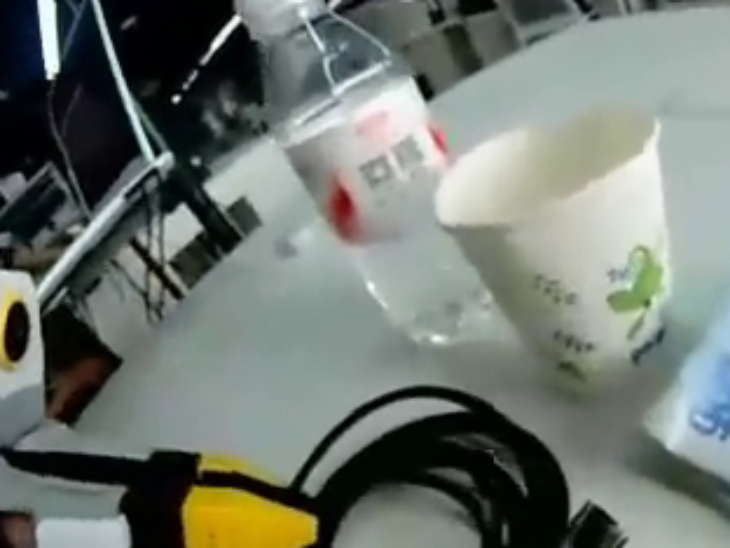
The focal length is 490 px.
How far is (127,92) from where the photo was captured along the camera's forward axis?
475 millimetres

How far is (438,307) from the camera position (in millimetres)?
216

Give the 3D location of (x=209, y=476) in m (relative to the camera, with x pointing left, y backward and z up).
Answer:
(0.059, -0.162, -0.068)

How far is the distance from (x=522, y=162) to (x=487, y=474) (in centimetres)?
10.5

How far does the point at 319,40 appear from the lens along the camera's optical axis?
0.568ft

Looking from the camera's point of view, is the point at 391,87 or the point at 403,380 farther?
the point at 403,380

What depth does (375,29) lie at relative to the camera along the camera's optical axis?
446.0cm

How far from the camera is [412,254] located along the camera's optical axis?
0.649 feet

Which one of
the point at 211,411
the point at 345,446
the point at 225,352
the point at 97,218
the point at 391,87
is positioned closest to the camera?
the point at 391,87

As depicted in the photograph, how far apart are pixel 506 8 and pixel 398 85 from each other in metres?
3.070

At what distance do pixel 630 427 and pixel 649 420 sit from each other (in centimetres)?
2.3

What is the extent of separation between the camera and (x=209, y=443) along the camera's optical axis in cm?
27.8

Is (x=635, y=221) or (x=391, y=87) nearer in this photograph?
(x=635, y=221)

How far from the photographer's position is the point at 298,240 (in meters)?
0.461

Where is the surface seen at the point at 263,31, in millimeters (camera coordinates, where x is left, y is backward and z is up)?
(43, -173, 94)

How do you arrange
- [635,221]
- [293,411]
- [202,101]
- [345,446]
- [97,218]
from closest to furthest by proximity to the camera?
[635,221], [345,446], [293,411], [97,218], [202,101]

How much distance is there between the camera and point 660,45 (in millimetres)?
507

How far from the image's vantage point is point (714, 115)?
28.2cm

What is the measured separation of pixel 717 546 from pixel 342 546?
0.414ft

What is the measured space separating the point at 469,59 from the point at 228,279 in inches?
158.23

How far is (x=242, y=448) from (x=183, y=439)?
7.6 cm

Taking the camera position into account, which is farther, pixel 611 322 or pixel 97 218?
pixel 97 218

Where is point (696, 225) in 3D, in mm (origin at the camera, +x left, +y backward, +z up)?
(-152, -196, 30)
